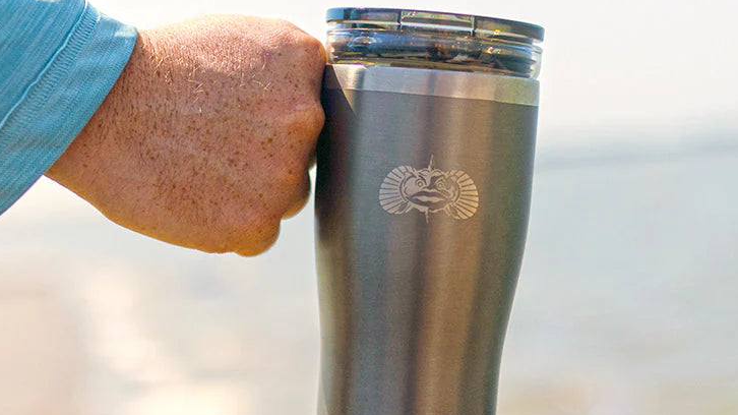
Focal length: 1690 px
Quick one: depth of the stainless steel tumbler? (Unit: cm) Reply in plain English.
The stainless steel tumbler has a depth from the camera of 67.8cm.

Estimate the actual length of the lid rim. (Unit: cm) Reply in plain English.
At its longest, the lid rim measures roughly 8.6cm.

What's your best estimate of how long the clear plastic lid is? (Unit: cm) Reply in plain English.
From one end to the other, the clear plastic lid is roughly 8.6cm.

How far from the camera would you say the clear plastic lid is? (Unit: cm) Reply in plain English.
From the viewpoint of this photo, the clear plastic lid is 67.2cm away.

